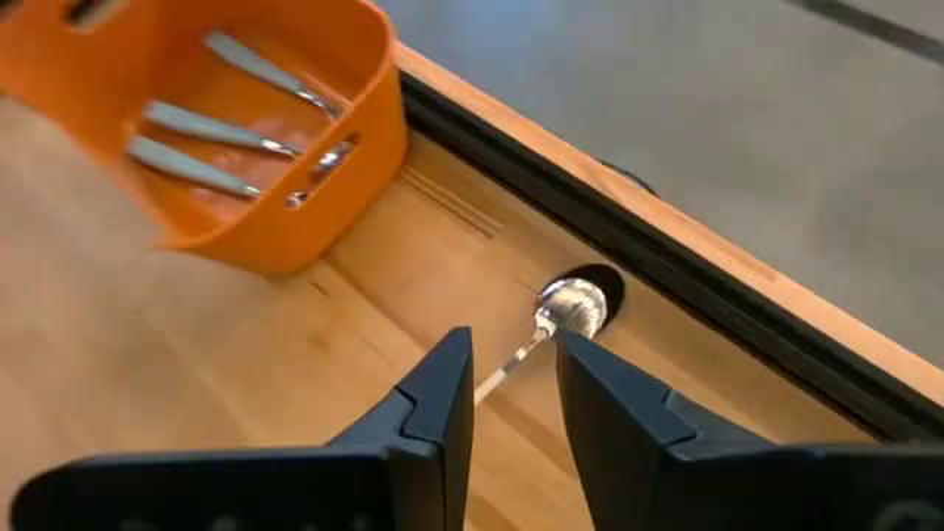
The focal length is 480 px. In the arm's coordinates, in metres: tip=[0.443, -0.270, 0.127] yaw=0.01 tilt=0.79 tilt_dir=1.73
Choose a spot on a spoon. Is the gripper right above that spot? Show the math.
Spoon: pixel (581, 297)
Going straight down, the gripper lands at: (543, 414)
Offset right in the image ≈ 0.022 m
Offset up in the image ≈ 0.054 m
Image right, in the arm's axes = (cos(yaw), sin(yaw)) = (cos(0.01), sin(0.01)) = (1.000, 0.010)
Image up, in the arm's axes = (-sin(yaw), cos(yaw)) = (-0.010, 1.000)
Move = offset right × image right + offset up × image up = 0.022 × (1.000, 0.010) + 0.054 × (-0.010, 1.000) = (0.021, 0.054) m
New position = tip + move = (0.443, -0.270) + (0.021, 0.054) = (0.464, -0.216) m
Distance to move = √(0.021² + 0.054²) = 0.058 m
Lined up (within 0.02 m)? 0.058 ≥ 0.02, so no
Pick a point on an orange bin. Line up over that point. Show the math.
Orange bin: pixel (86, 71)
Going straight down, the gripper lands at: (543, 414)
Offset right in the image ≈ -0.253 m
Offset up in the image ≈ 0.189 m
Image right, in the arm's axes = (cos(yaw), sin(yaw)) = (cos(0.01), sin(0.01)) = (1.000, 0.010)
Image up, in the arm's axes = (-sin(yaw), cos(yaw)) = (-0.010, 1.000)
Move = offset right × image right + offset up × image up = -0.253 × (1.000, 0.010) + 0.189 × (-0.010, 1.000) = (-0.255, 0.186) m
New position = tip + move = (0.443, -0.270) + (-0.255, 0.186) = (0.188, -0.084) m
Distance to move = √((-0.255)² + 0.186²) = 0.316 m
Lined up to begin with (within 0.02 m)? 0.316 ≥ 0.02, so no
